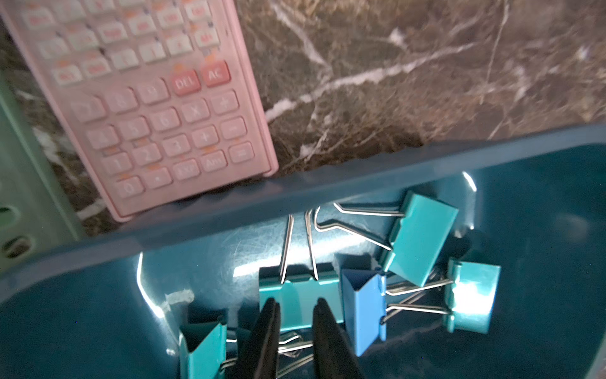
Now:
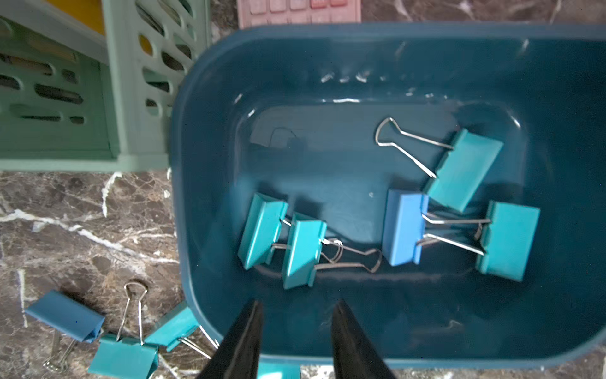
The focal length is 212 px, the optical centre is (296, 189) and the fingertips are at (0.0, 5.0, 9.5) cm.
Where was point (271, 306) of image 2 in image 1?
out of view
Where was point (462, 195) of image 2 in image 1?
[423, 268]
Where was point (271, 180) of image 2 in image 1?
[200, 299]
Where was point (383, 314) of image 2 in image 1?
out of view
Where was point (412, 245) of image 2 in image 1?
[376, 324]
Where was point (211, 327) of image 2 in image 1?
out of view
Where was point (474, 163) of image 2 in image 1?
[432, 233]
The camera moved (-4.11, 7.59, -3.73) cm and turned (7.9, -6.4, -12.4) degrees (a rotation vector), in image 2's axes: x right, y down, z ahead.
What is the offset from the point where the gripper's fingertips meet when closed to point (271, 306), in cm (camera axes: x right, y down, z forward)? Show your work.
In image 1: out of view, so can't triangulate
Estimated depth ≈ 15.4 cm
Right of the camera ≈ -1.7 cm
Down from the camera ≈ 8.0 cm
Offset = (right, down, depth) - fingertips = (-1.7, 8.0, 15.4) - (0.0, 5.0, 9.5) = (-1.7, 3.0, 5.9) cm
Would the fingertips close on that exact spot? no
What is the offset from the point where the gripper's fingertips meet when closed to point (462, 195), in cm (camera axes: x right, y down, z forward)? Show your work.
In image 1: (423, 268)
Lens distortion: small
Without the rotation = (423, 268) rotated by (-7.9, 6.4, 12.4) degrees = (442, 344)
Disparity in y = 344 - 195 = 149 px
Pixels from centre = 344 - 189 = 155 px
Depth = (focal length · move down - pixels from centre · move ahead) / disparity = (212 · 7.59 - 155 · (-3.73)) / 149 = (1609.08 - (-578.15)) / 149 = 2187.23 / 149 = 14.7 cm
Right of the camera = (x - centre x) · depth / focal length = (462 - 296) · 14.7 / 212 = 11.5 cm
Down from the camera = (y - centre y) · depth / focal length = (195 - 189) · 14.7 / 212 = 0.4 cm
Offset = (right, down, depth) - fingertips = (11.5, 0.4, 14.7) - (0.0, 5.0, 9.5) = (11.5, -4.6, 5.2) cm
Would the fingertips close on that exact spot? no
